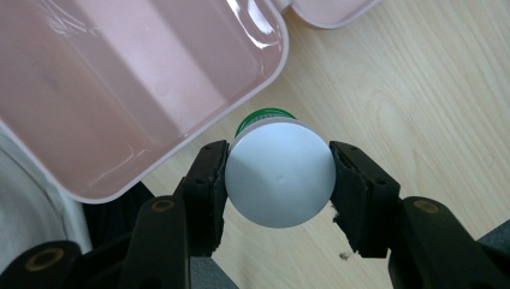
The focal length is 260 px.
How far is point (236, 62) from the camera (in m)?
0.26
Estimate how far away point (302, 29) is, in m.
0.26
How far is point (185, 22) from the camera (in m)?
0.25
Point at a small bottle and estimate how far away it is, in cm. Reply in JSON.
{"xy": [279, 180], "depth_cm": 9.1}
